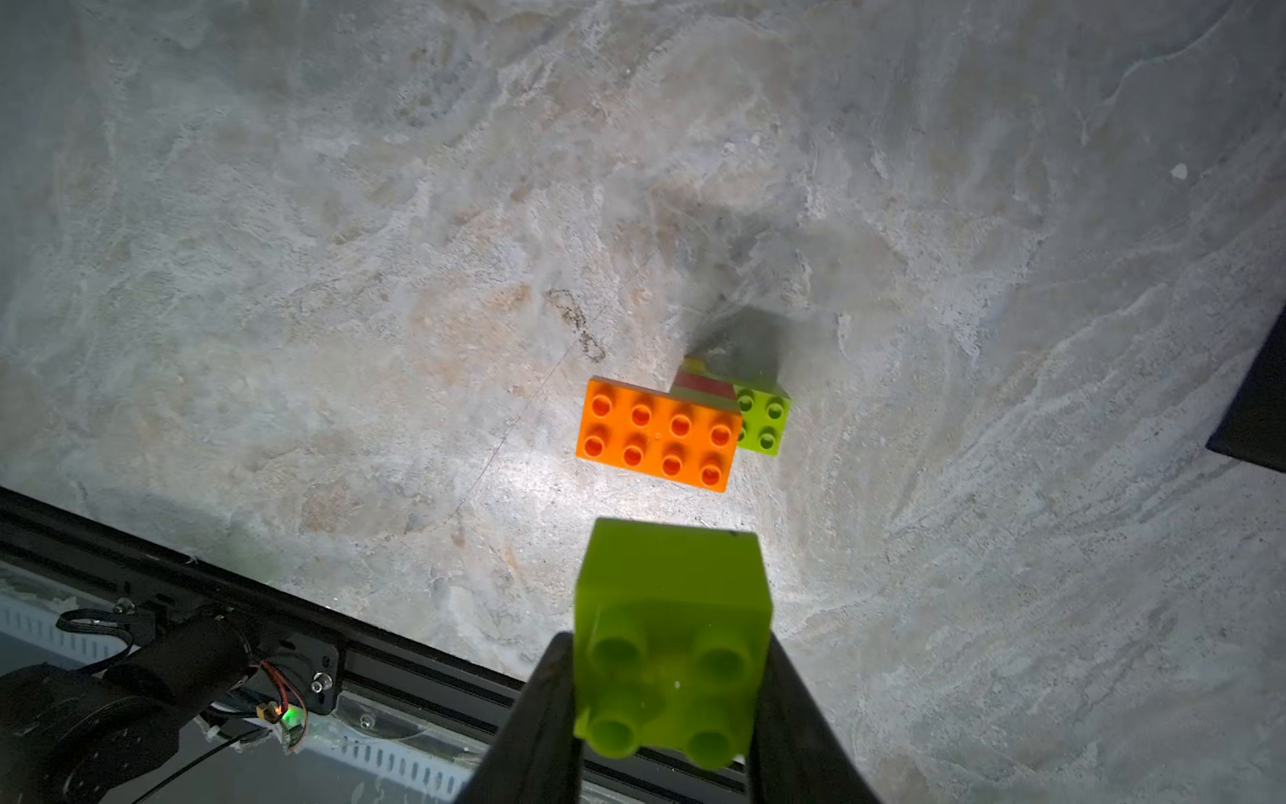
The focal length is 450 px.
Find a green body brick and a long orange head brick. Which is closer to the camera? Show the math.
Green body brick: pixel (761, 421), depth ≈ 24.7 cm
Long orange head brick: pixel (657, 435), depth ≈ 19.4 cm
Depths: 19.4 < 24.7
Closer to the camera: long orange head brick
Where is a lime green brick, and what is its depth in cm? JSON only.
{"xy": [670, 591], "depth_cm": 7.1}
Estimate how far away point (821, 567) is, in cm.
32.9
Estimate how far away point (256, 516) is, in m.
0.359
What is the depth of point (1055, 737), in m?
0.344
